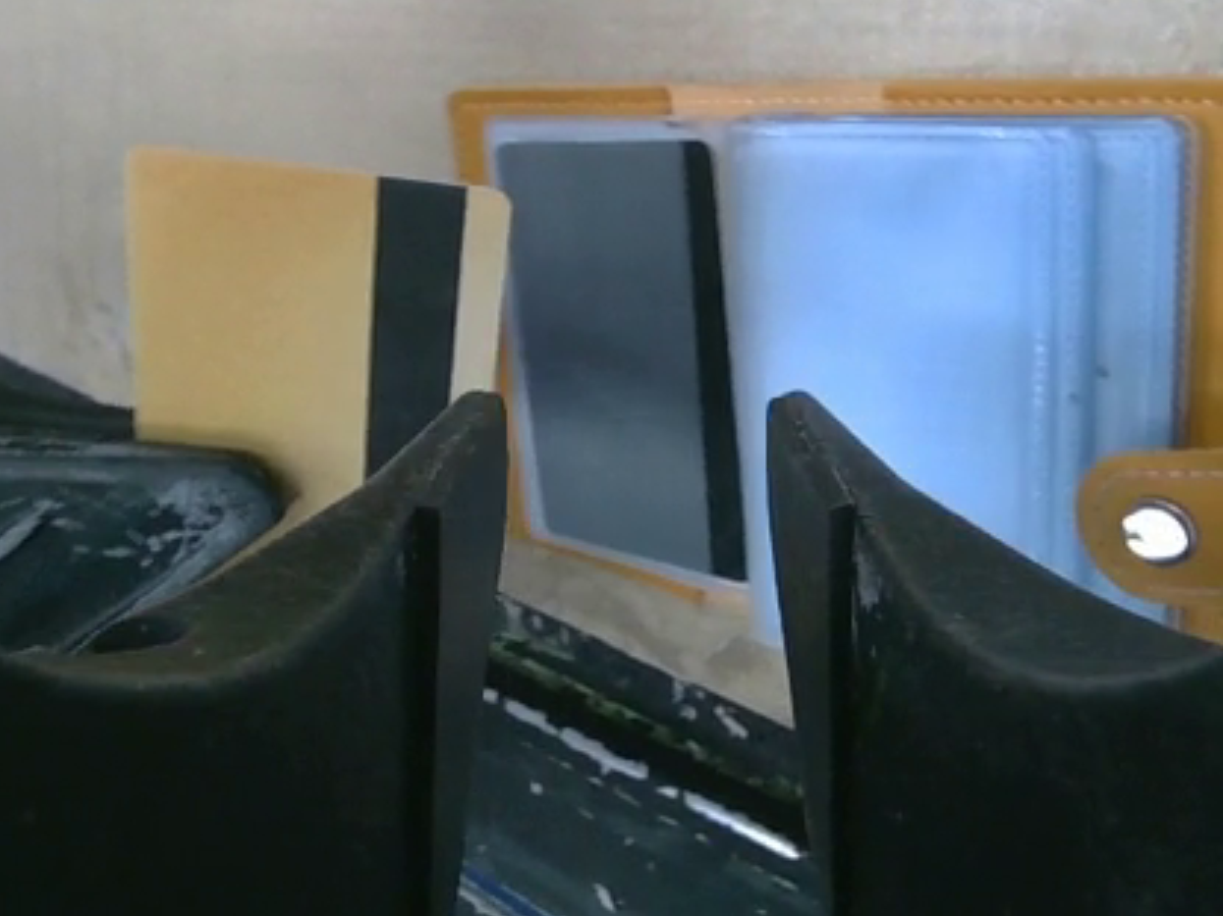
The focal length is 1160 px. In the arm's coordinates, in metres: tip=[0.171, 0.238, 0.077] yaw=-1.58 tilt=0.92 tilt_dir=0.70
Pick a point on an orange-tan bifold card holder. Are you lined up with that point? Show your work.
Orange-tan bifold card holder: pixel (1021, 278)
Where the gripper would land, going straight down: (846, 331)
Offset right in the picture ~ 0.029 m
Offset up in the picture ~ 0.014 m
Picture right, in the arm's axes = (cos(yaw), sin(yaw)) = (cos(-1.58), sin(-1.58)) = (-0.009, -1.000)
Picture up, in the arm's axes = (-sin(yaw), cos(yaw)) = (1.000, -0.009)
Move = offset right * picture right + offset up * picture up = 0.029 * (-0.009, -1.000) + 0.014 * (1.000, -0.009) = (0.014, -0.029) m
Goal = tip + move = (0.171, 0.238) + (0.014, -0.029) = (0.185, 0.209) m
Length of the move = sqrt(0.014**2 + (-0.029)**2) = 0.032 m
Lined up (within 0.02 m)? 0.032 >= 0.02, so no
